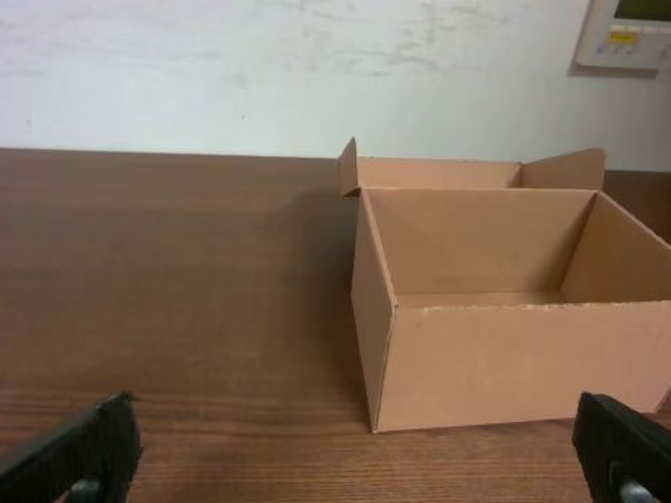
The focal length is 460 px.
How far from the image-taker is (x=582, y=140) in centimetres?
61.2

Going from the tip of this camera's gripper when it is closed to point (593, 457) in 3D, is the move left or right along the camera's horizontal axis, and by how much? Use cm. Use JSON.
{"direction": "right", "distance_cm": 4.5}

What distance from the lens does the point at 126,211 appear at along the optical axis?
49.1 centimetres

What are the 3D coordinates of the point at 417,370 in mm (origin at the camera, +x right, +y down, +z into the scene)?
(45, 65, 243)

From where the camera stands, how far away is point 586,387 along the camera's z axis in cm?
26.7

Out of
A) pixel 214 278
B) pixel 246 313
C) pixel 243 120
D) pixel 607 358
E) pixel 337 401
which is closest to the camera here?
pixel 607 358

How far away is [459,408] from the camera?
0.885 feet

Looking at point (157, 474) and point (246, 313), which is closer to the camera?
point (157, 474)

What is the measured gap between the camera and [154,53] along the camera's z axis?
54.6cm

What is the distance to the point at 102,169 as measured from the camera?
571 mm

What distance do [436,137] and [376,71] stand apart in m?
0.121

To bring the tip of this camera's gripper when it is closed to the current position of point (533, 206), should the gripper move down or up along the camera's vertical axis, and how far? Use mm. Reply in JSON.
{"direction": "up", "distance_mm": 70}

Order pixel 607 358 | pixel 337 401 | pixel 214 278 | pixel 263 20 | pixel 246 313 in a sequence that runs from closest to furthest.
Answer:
pixel 607 358 < pixel 337 401 < pixel 246 313 < pixel 214 278 < pixel 263 20

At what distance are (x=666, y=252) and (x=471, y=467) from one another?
17.9 centimetres

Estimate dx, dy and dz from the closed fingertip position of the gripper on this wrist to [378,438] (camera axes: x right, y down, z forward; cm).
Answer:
(2.1, 8.0, 18.3)

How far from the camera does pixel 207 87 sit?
1.870 feet

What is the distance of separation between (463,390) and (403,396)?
1.38 inches

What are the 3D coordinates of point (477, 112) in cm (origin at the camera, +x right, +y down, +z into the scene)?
(18.8, -18.4, 58.8)

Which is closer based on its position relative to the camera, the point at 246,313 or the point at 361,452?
the point at 361,452

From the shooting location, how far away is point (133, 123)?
1.947 ft

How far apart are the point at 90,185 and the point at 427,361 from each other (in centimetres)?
46.8

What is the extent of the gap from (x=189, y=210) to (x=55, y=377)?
23.0cm

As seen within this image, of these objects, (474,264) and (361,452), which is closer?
(361,452)

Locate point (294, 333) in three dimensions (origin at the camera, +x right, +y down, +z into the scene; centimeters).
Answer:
(-3.1, 6.2, 35.0)

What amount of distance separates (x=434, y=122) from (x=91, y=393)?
1.611ft

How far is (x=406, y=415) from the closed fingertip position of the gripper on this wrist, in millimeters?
190

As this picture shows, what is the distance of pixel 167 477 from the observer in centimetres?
25.5
